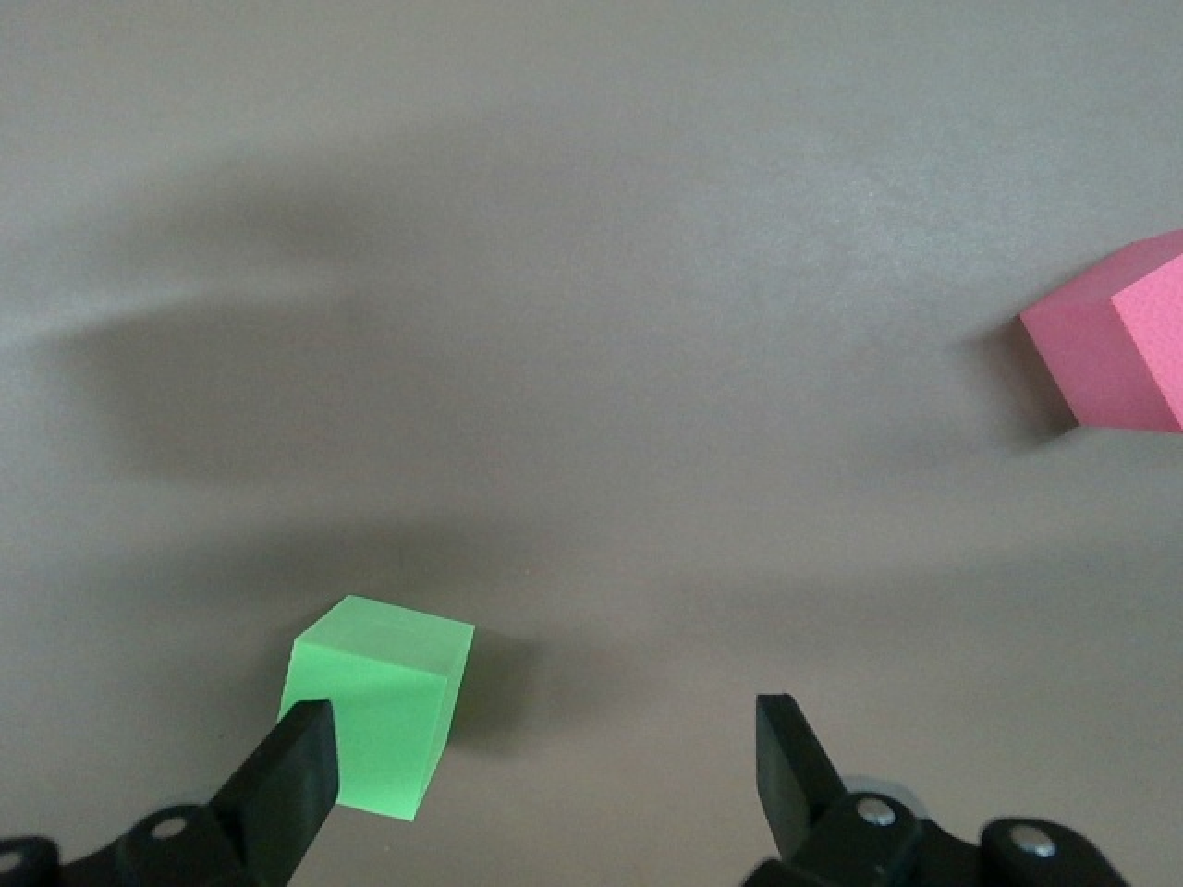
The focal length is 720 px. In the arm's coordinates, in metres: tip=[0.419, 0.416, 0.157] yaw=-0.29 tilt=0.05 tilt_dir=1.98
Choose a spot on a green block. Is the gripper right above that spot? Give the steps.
Green block: at (389, 664)
Where the gripper would land: (579, 550)
Error right in the image ≈ -0.062 m
Error up in the image ≈ -0.021 m
Image right, in the arm's axes = (cos(yaw), sin(yaw)) = (cos(-0.29), sin(-0.29)) = (0.958, -0.286)
Image up, in the arm's axes = (-sin(yaw), cos(yaw)) = (0.286, 0.958)
Move = error right * image right + error up * image up = -0.062 * (0.958, -0.286) + (-0.021) * (0.286, 0.958) = (-0.065, -0.002) m
Goal = tip + move = (0.419, 0.416) + (-0.065, -0.002) = (0.354, 0.414) m
Distance to move = sqrt((-0.065)^2 + (-0.002)^2) = 0.065 m
Lined up (within 0.02 m)? 0.065 >= 0.02, so no
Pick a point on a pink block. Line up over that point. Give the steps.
Pink block: at (1106, 333)
Where the gripper would land: (579, 550)
Error right in the image ≈ 0.204 m
Error up in the image ≈ 0.092 m
Image right, in the arm's axes = (cos(yaw), sin(yaw)) = (cos(-0.29), sin(-0.29)) = (0.958, -0.286)
Image up, in the arm's axes = (-sin(yaw), cos(yaw)) = (0.286, 0.958)
Move = error right * image right + error up * image up = 0.204 * (0.958, -0.286) + 0.092 * (0.286, 0.958) = (0.222, 0.030) m
Goal = tip + move = (0.419, 0.416) + (0.222, 0.030) = (0.641, 0.446) m
Distance to move = sqrt(0.222^2 + 0.030^2) = 0.224 m
Lined up before moving (within 0.02 m)? 0.224 >= 0.02, so no
